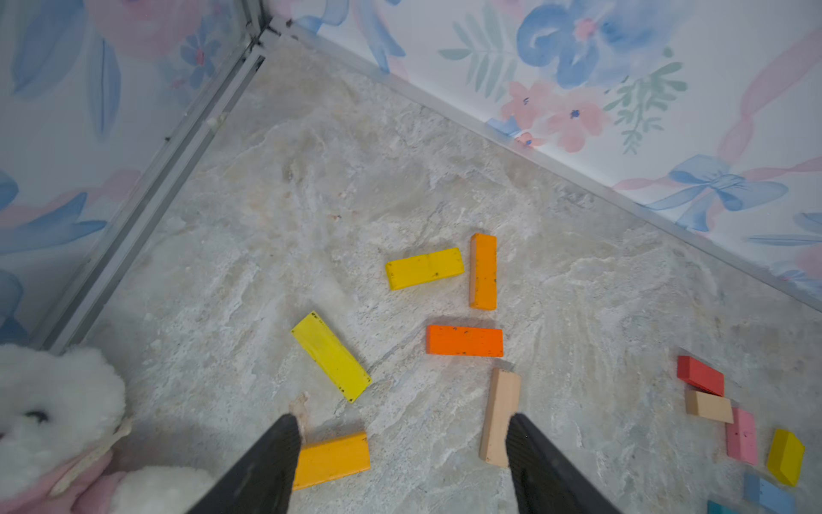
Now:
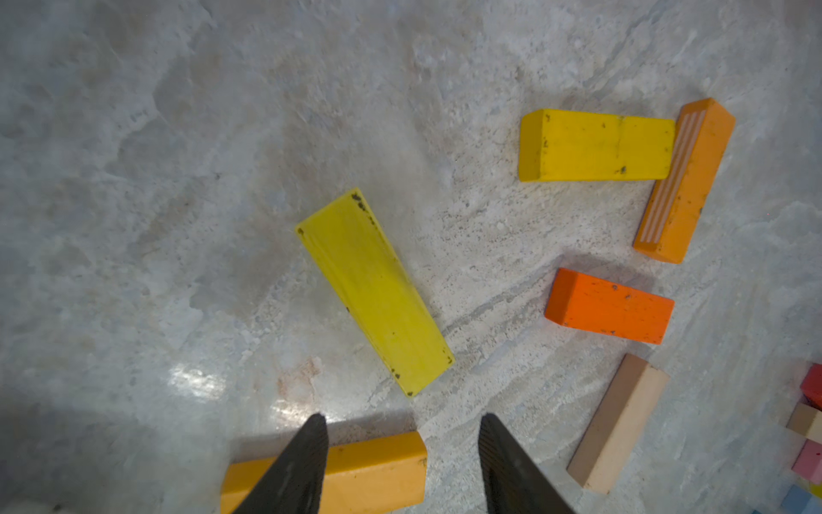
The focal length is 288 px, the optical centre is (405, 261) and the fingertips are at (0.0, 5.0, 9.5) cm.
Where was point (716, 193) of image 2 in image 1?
[514, 268]
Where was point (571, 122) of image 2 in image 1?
[402, 263]
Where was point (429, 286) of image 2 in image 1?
[356, 347]
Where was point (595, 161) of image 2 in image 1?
[420, 274]
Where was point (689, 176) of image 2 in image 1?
[479, 267]
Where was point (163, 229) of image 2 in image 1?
[242, 343]
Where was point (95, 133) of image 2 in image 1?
[222, 314]
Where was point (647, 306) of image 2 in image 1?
[482, 335]
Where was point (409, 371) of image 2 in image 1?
[346, 387]
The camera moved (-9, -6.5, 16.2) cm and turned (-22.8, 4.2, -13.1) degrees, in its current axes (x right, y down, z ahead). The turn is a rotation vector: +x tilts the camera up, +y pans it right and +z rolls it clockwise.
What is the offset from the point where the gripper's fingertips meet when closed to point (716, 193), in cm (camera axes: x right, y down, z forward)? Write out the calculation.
Match in image 1: (514, 268)
Lens distortion: small
Corrected for the turn = (514, 268) rotated by (22.8, -4.2, 13.1) degrees = (505, 174)
Shift in x = 505 - 716 = -211 px
Pixels from centre = 505 - 405 = 100 px
Depth = (focal length · move right - pixels from centre · move ahead) / shift = (288 · (-9) - 100 · 16.2) / (-211) = (-2592 - 1620) / (-211) = -4212 / (-211) = 20.0 cm
Right of the camera ≈ 21.7 cm
Down from the camera ≈ -4.4 cm
Offset = (right, down, depth) - fingertips = (21.7, -4.4, 20.0) - (0.0, 5.0, 9.5) = (21.7, -9.4, 10.5) cm
Would closing now pinch that exact spot? no
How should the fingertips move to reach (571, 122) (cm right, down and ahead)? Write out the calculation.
Match in image 1: (402, 263)
Lens distortion: small
Corrected for the turn = (402, 263) rotated by (22.8, -4.2, 13.1) degrees = (393, 140)
Shift in x = 393 - 571 = -178 px
Pixels from centre = 393 - 405 = -12 px
Depth = (focal length · move right - pixels from centre · move ahead) / shift = (288 · (-9) - (-12) · 16.2) / (-178) = (-2592 - (-194.4)) / (-178) = -2397.6 / (-178) = 13.5 cm
Right of the camera ≈ 7.8 cm
Down from the camera ≈ -6.1 cm
Offset = (right, down, depth) - fingertips = (7.8, -6.1, 13.5) - (0.0, 5.0, 9.5) = (7.8, -11.1, 4.0) cm
Would closing now pinch that exact spot? no
